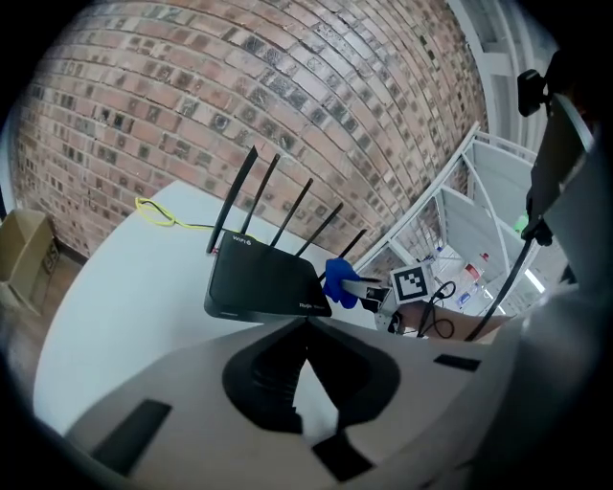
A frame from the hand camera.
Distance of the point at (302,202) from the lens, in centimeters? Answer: It's roughly 54.0cm from the lens.
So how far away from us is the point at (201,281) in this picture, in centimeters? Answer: It's roughly 21.1cm from the lens.
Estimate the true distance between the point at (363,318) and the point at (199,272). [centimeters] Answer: approx 50.9cm
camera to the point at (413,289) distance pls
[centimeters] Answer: Approximately 21.3cm.
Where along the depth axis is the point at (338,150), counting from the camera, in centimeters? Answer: 45.2cm, roughly.
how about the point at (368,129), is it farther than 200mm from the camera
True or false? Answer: True.
